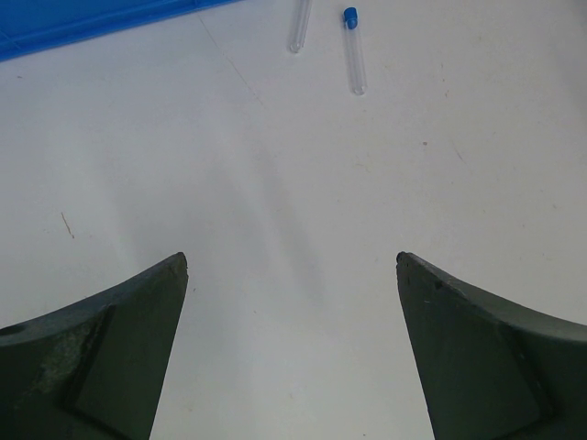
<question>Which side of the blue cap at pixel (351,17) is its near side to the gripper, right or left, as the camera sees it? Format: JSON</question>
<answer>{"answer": "left"}</answer>
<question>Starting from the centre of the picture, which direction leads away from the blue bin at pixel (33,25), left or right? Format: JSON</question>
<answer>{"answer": "right"}</answer>
